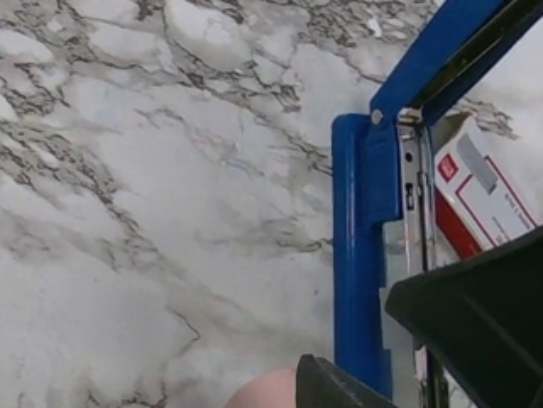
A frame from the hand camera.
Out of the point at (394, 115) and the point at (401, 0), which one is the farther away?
The point at (401, 0), I'd say.
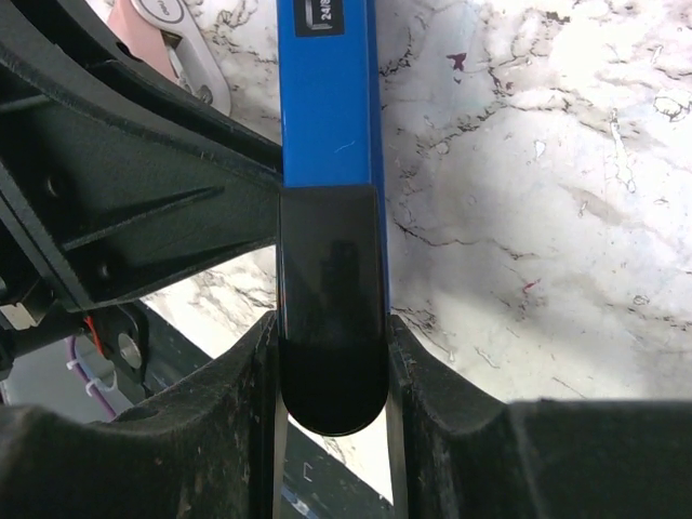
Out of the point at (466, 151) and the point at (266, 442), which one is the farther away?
The point at (466, 151), I'd say.
